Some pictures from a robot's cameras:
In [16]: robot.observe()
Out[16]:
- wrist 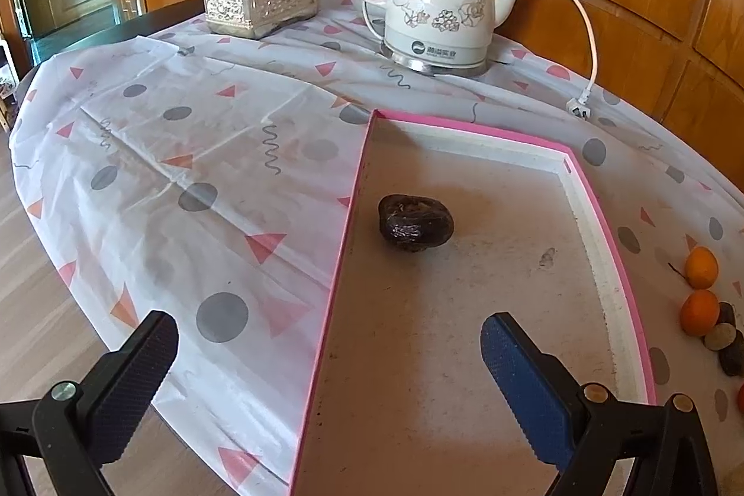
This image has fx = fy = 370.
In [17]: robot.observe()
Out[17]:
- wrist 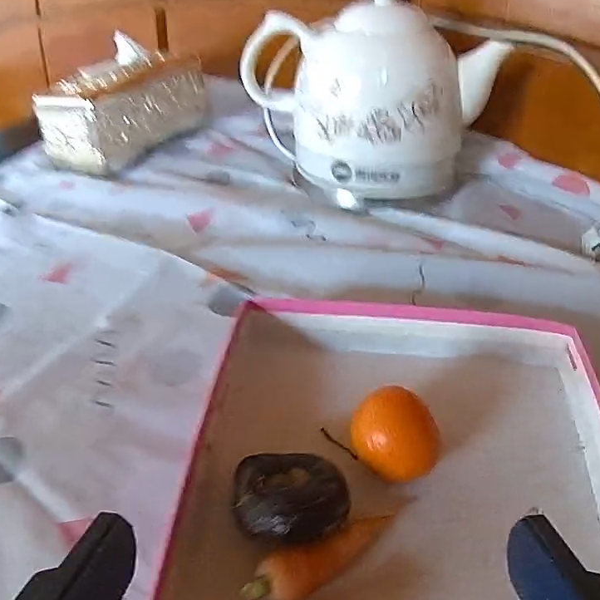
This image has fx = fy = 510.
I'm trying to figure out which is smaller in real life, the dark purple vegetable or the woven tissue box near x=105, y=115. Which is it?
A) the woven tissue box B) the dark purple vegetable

B

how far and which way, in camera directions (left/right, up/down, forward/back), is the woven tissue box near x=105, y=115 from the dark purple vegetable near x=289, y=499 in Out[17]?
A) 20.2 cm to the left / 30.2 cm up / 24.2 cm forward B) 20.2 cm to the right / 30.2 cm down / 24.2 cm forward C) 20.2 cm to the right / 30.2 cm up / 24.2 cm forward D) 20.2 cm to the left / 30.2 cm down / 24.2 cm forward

A

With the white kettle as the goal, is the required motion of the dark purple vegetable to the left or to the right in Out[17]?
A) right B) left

A

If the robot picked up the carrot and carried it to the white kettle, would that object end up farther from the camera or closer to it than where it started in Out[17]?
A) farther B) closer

A

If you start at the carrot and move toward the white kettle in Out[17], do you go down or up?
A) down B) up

B

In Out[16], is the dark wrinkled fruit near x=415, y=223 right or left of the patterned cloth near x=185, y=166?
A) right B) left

A

